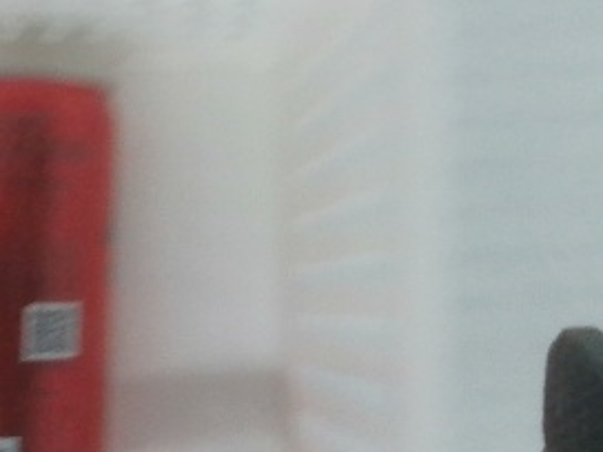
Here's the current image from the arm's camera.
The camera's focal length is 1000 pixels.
### Which is the far one, the spot at pixel x=473, y=271 or the spot at pixel x=92, y=393?
spot at pixel x=473, y=271

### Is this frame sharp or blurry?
Blurry, out of focus

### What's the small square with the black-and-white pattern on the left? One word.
Label

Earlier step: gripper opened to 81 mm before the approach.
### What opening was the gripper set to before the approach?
81 mm

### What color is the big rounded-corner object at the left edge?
It's red.

